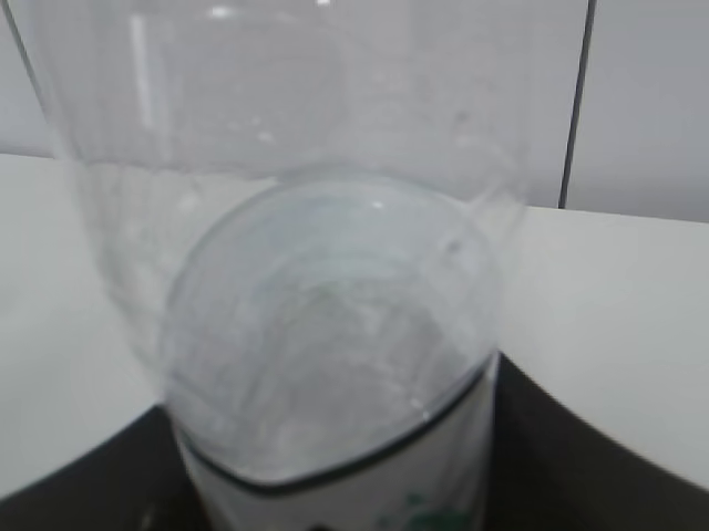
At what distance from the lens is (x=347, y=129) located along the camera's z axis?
0.330m

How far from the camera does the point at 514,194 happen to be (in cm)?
34.4

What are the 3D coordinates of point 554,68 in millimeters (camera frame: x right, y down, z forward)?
(112, -100, 310)

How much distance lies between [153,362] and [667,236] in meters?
0.280

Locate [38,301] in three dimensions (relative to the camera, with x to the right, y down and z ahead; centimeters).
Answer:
(-18.1, 3.2, 31.1)

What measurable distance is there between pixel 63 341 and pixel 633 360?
0.273 metres

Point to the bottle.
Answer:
(334, 278)

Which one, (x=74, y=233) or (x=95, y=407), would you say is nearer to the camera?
(x=95, y=407)

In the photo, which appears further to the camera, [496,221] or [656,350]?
[496,221]

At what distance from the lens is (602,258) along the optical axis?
0.967ft

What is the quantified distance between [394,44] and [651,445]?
234mm

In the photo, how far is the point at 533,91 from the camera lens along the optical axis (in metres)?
0.319

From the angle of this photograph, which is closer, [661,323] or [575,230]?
[661,323]

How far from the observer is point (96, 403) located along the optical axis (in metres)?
0.245

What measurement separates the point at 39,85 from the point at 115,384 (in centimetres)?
30.3

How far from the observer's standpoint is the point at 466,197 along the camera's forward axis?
0.336m

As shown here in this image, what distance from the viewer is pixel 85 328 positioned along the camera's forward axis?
0.945ft

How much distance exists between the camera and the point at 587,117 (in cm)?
32.0
